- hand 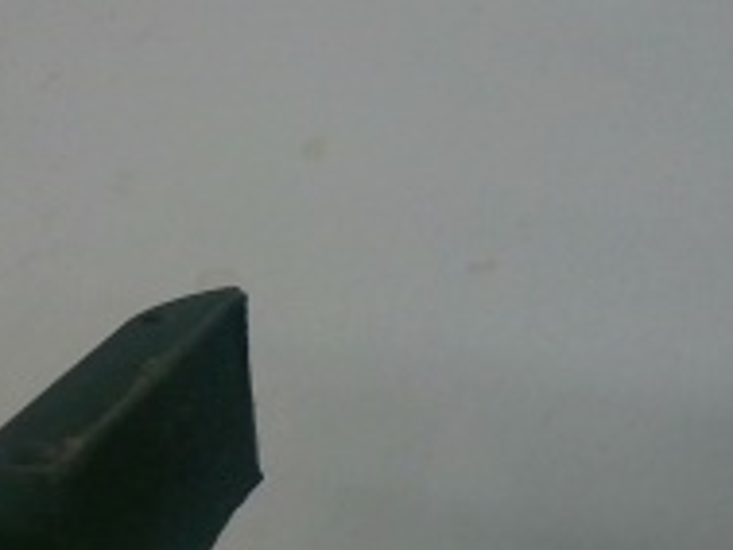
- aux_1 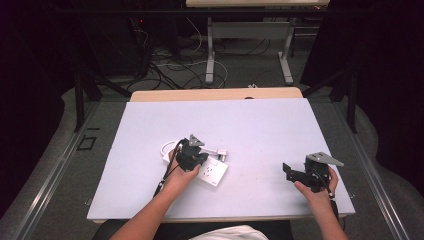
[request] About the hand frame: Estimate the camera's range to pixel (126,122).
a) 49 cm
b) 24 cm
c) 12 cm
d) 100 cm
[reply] b)
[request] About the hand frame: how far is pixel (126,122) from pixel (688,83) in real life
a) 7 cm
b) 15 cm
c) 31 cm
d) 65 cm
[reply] b)
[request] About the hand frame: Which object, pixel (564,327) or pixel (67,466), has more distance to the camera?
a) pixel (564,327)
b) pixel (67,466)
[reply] a)
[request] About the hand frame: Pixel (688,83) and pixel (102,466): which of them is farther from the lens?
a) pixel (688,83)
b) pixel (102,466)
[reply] a)
